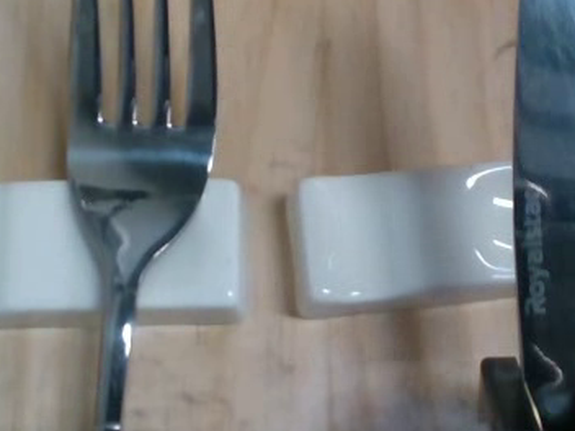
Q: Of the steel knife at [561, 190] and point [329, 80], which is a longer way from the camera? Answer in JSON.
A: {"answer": "point [329, 80]"}
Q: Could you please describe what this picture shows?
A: A shiny metal fork lies across a glossy white block on the left, with a second white block beside it and a dark, shiny blade at the right edge.
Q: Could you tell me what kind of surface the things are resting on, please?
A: A light wooden surface.
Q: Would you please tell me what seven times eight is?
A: Seven times eight is fifty-six.
